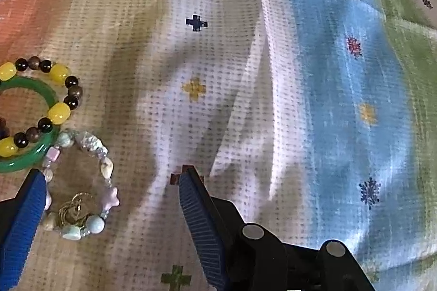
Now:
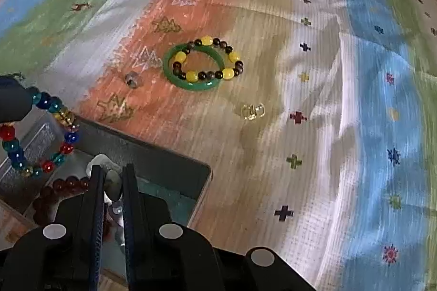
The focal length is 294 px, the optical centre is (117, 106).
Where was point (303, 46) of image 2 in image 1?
[193, 23]
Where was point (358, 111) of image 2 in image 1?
[306, 126]
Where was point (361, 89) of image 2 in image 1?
[309, 83]
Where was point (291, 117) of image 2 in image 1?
[173, 180]
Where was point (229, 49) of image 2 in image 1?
[48, 67]
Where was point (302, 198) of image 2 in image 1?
out of view
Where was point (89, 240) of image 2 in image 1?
on the gripper
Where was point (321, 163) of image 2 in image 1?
hidden
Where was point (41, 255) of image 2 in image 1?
on the gripper
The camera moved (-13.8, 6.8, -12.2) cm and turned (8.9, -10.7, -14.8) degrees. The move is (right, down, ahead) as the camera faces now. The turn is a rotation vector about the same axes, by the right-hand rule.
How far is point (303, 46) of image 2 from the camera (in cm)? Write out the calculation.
In image 1: (193, 23)
Lens distortion: too large to triangulate
Estimated depth ≈ 32.3 cm
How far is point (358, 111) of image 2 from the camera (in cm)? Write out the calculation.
In image 1: (306, 126)
Lens distortion: too large to triangulate
Estimated depth ≈ 25.5 cm
